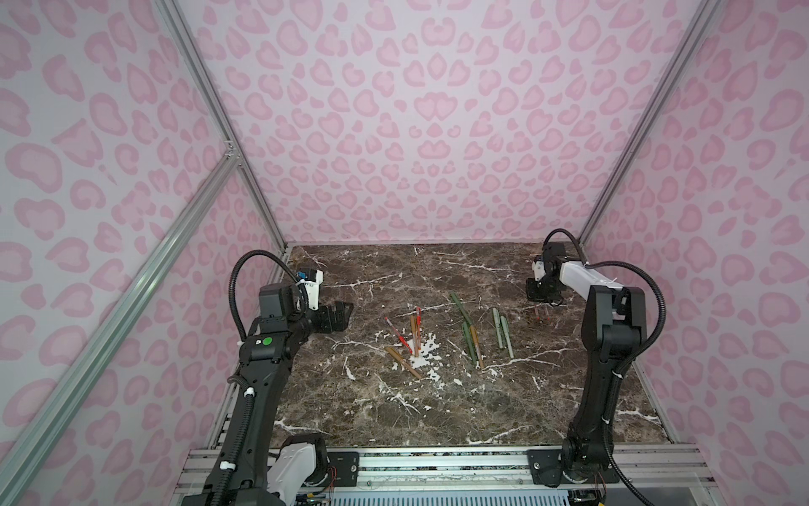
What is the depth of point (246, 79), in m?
0.826
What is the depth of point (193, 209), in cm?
76.5
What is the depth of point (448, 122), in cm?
92.5
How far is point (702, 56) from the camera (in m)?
0.743
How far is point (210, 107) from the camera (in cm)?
83.9
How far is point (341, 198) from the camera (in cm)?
111.0
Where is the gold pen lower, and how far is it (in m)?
(389, 348), 0.944 m
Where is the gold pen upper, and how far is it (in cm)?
(413, 320), 100.2 cm
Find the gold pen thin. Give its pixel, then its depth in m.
(473, 329), 0.984 m
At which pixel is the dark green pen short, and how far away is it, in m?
(466, 331), 0.977 m
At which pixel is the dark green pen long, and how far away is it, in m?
(451, 292), 1.071 m
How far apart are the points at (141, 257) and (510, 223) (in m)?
1.092
